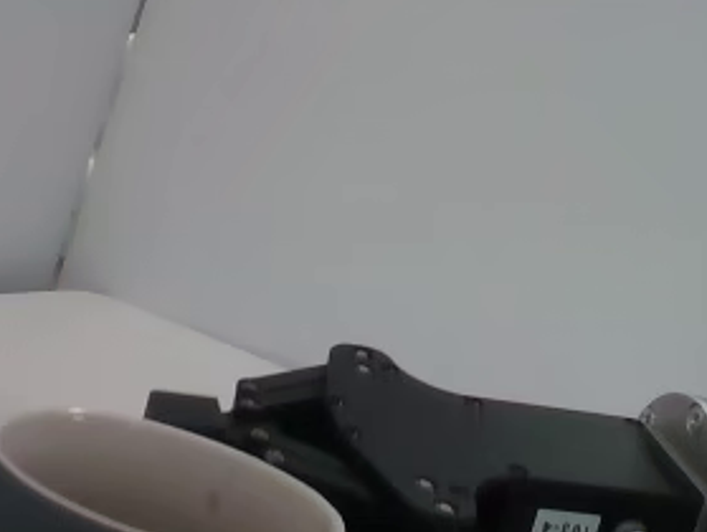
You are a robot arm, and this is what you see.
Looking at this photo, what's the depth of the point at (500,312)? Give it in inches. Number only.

34.4

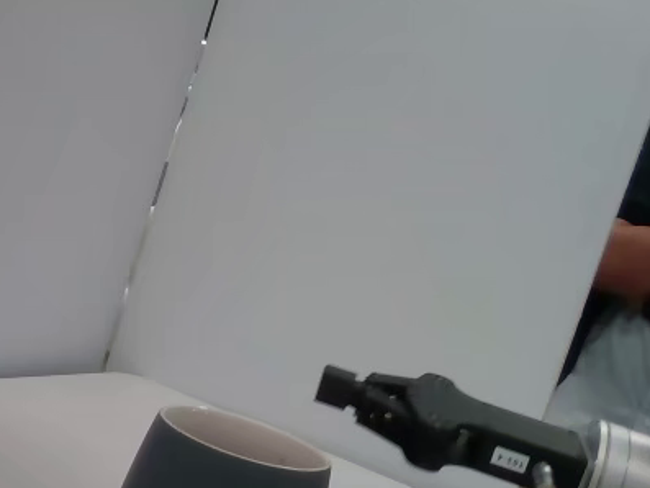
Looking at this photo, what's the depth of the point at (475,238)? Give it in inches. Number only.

33.7

